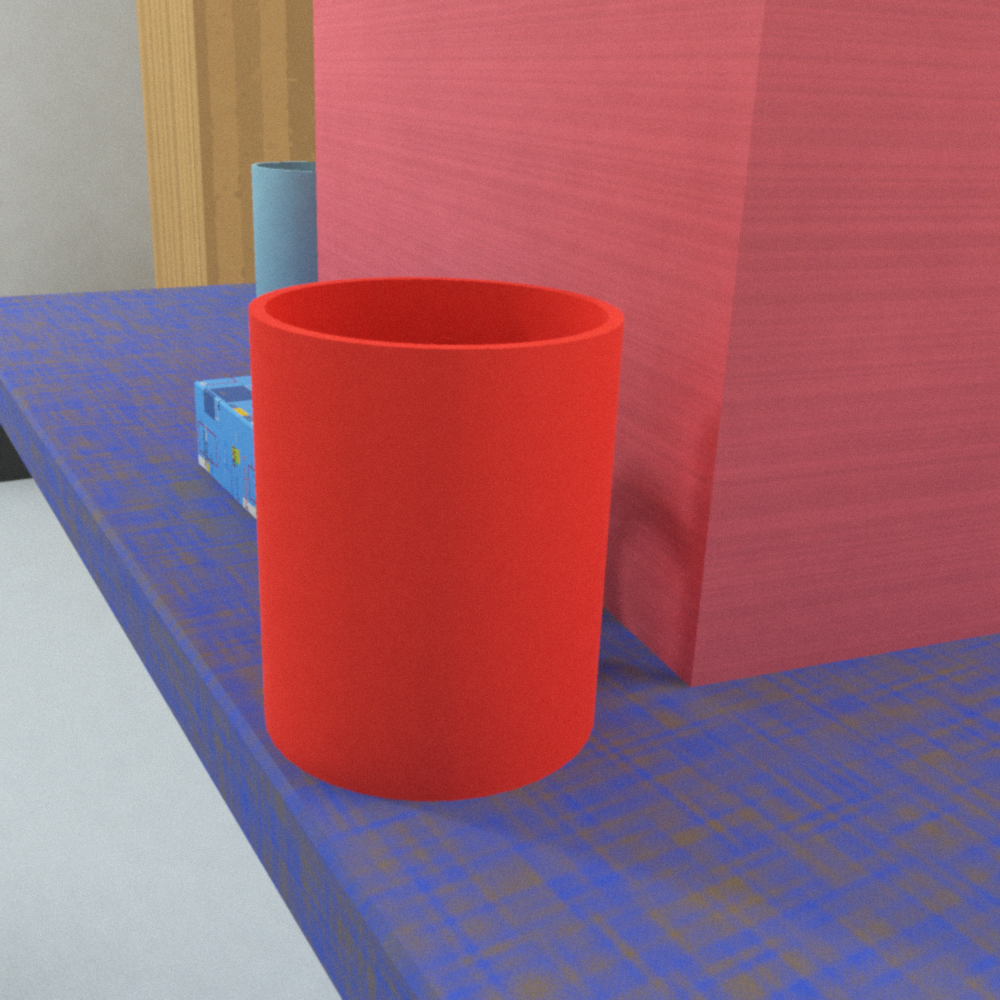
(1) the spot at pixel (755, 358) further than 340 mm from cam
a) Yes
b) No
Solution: b
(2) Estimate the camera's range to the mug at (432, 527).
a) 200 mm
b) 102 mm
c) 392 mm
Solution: a
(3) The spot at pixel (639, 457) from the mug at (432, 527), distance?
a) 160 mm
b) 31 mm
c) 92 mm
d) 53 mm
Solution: c
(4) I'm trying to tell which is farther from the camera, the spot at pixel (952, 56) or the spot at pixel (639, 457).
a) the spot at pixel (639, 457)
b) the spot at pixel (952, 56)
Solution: a
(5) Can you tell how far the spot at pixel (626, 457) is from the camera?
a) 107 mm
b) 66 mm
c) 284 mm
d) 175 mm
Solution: c
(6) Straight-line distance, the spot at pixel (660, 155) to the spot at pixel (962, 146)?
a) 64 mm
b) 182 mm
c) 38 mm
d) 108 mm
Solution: a
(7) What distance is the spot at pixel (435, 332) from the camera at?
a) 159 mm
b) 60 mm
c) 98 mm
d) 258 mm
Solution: d
